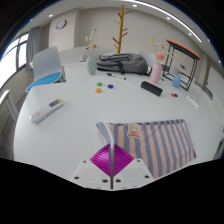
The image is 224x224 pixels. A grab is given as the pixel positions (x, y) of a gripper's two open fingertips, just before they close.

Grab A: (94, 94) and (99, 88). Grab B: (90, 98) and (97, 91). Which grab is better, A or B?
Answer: A

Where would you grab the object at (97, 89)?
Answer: [[92, 90], [104, 92]]

